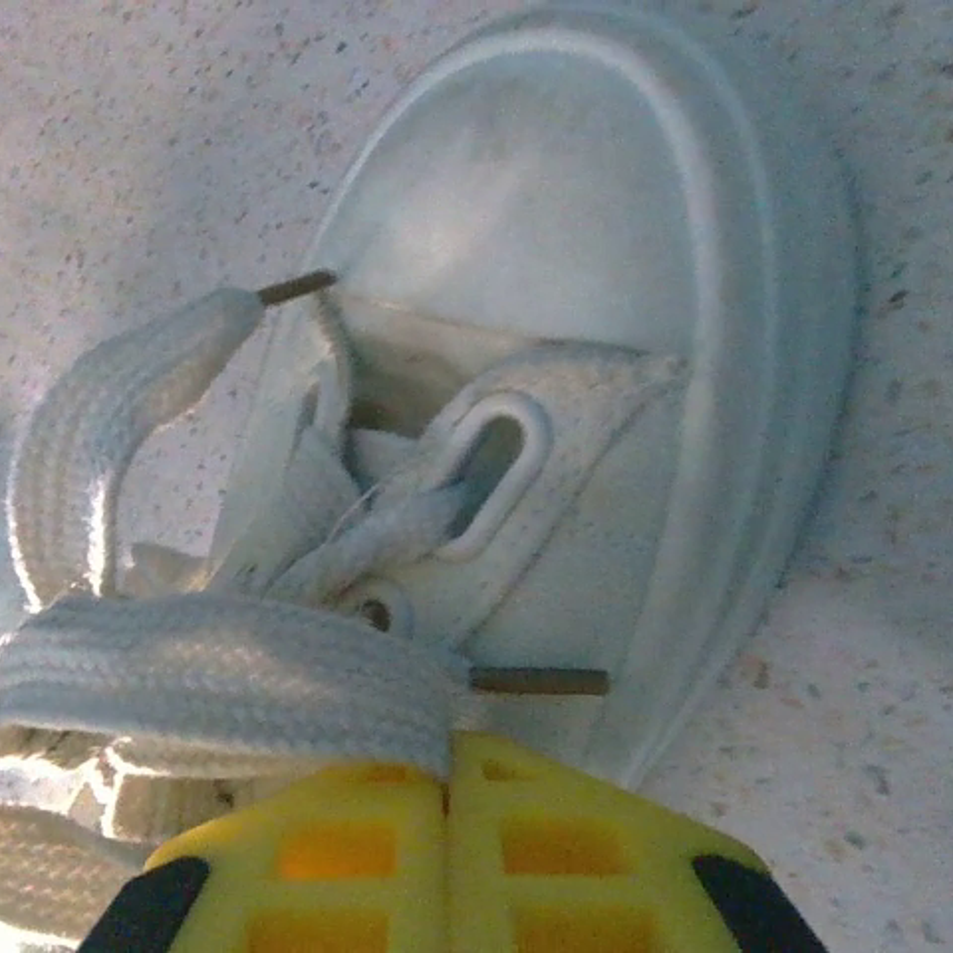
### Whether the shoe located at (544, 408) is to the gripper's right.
Yes

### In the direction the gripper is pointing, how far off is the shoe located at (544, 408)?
I'd say 0.9 inches.

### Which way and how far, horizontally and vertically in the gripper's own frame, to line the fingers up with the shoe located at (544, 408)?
It's 0.5 inches right and 1.5 inches up.

